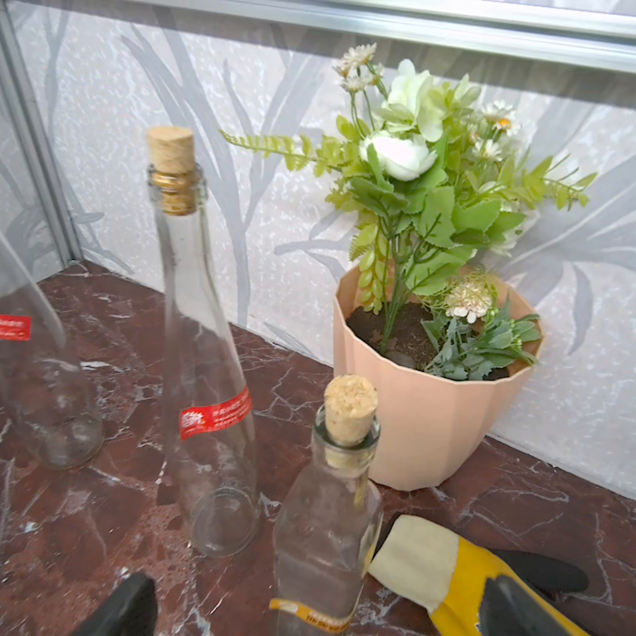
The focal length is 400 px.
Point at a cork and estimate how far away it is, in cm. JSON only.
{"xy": [351, 394], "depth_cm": 16.7}
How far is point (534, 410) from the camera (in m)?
0.506
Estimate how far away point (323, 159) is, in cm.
32.6
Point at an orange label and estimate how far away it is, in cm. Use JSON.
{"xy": [204, 419], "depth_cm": 27.4}
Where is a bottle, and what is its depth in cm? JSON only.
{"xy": [17, 334], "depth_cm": 33.9}
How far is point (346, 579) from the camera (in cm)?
21.1
